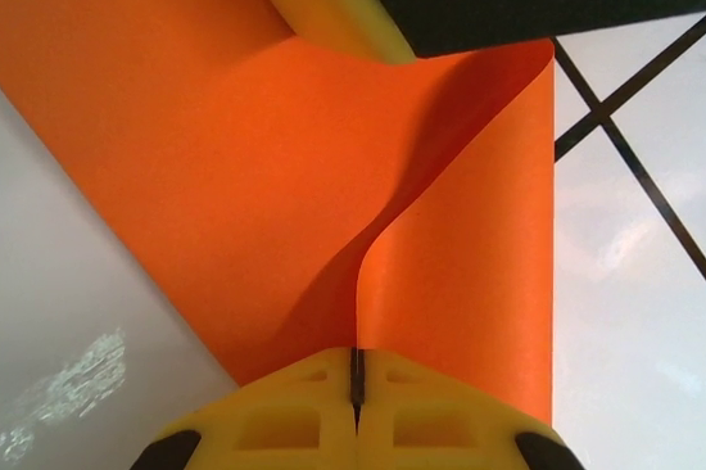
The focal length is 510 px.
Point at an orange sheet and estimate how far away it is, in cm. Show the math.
Pixel: (277, 174)
Endpoints: (50, 148), (551, 148)
Span in pixels = 551 - 50 = 501 px
Real span ≈ 10.2 cm
Depth = focal length × real span / span in pixels = 510 × 10.2 / 501 = 10.4 cm
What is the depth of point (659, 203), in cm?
12.4
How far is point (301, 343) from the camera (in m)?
0.094
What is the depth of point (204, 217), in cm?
9.3
